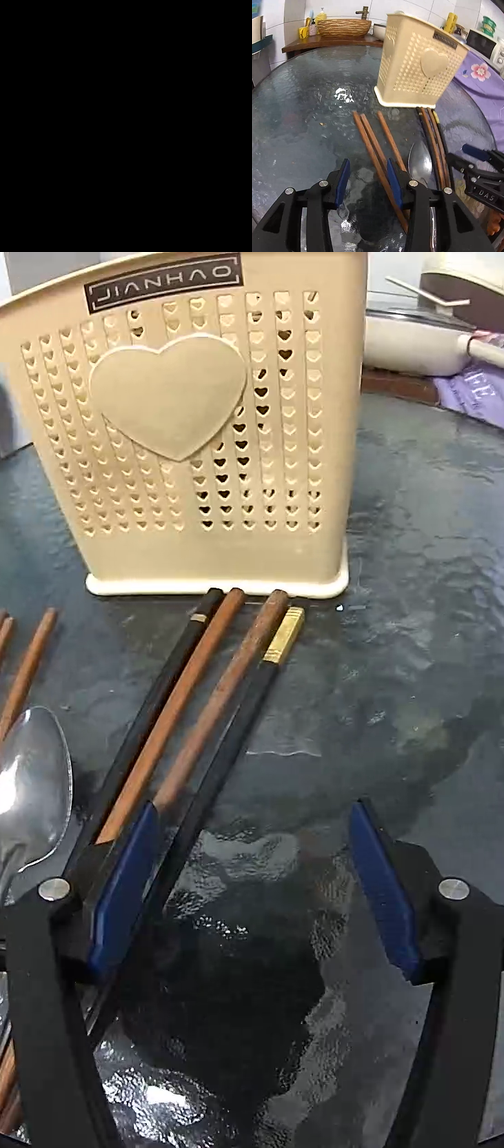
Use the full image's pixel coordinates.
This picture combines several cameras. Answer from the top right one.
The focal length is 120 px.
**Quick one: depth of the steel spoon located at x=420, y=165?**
5.4 inches

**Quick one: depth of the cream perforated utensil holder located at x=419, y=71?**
6.4 inches

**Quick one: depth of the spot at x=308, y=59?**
12.1 inches

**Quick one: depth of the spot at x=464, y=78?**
23.5 inches

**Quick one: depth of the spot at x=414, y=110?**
8.8 inches

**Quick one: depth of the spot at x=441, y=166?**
5.9 inches

